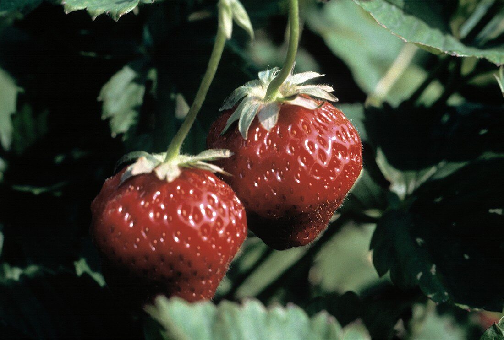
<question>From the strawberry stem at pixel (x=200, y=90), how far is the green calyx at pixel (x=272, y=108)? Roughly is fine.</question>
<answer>2 cm.</answer>
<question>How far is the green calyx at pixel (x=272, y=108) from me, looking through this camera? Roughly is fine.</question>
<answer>21 cm.</answer>
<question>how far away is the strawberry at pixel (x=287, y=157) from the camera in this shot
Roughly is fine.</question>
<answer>20 cm.</answer>
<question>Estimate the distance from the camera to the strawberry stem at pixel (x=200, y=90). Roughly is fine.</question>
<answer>19 cm.</answer>
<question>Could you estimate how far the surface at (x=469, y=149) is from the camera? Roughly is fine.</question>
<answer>26 cm.</answer>
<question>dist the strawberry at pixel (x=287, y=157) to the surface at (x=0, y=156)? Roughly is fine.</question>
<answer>11 cm.</answer>
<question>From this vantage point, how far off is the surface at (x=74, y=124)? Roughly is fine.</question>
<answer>27 cm.</answer>
